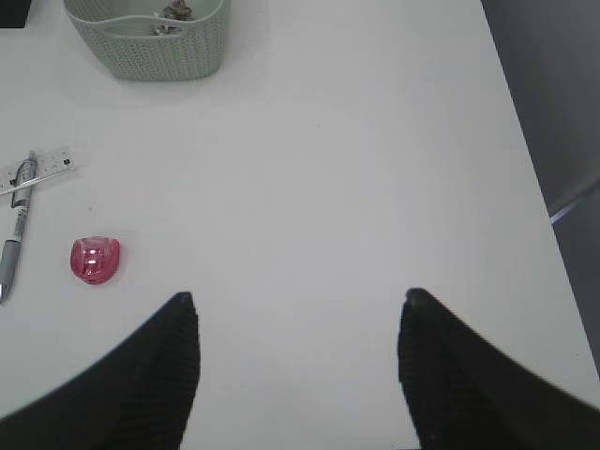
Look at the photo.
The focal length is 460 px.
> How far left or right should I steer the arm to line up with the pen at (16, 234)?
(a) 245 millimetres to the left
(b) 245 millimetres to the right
a
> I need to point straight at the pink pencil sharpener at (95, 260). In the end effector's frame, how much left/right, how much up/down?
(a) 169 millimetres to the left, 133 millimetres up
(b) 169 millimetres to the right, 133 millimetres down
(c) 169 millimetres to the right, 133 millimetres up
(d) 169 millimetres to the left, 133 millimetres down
d
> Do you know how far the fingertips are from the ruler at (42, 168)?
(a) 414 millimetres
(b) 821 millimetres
a
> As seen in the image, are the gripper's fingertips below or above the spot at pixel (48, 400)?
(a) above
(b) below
a
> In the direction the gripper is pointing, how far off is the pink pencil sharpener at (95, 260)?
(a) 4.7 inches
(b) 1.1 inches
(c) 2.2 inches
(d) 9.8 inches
d
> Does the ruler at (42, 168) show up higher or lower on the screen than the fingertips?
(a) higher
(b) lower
a
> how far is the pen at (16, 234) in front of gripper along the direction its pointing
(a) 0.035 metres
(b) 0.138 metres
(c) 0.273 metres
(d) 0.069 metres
c
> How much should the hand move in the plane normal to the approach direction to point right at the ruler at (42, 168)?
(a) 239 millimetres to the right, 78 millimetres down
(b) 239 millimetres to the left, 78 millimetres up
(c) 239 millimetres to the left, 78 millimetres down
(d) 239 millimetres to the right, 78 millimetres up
c
